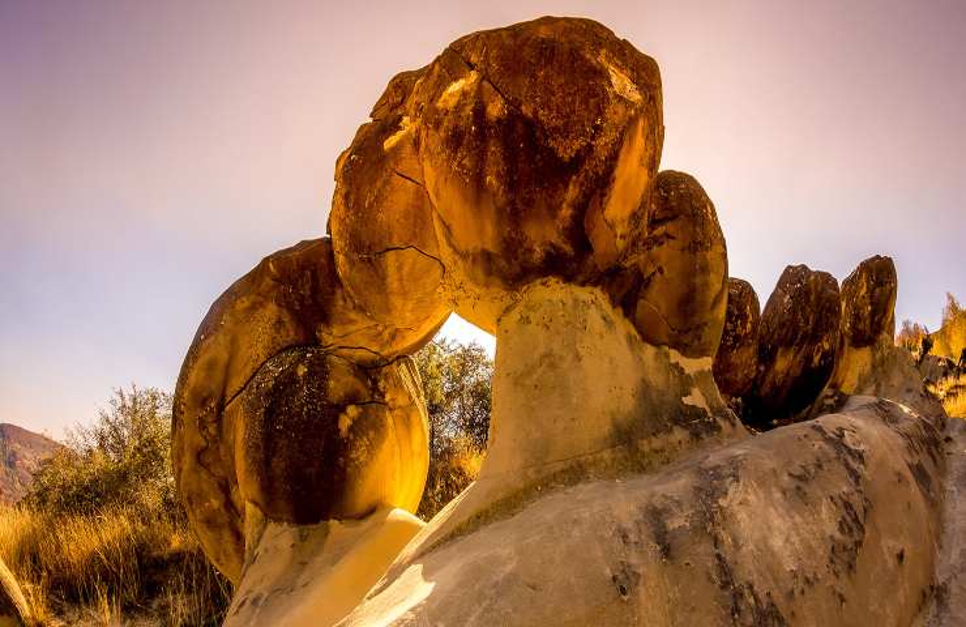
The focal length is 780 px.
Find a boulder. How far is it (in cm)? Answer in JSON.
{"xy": [233, 369], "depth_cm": 331.1}
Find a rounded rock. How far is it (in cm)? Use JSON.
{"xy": [795, 345], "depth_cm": 457.8}
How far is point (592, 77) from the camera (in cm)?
220.2
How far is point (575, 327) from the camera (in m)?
2.280
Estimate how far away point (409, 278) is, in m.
3.020
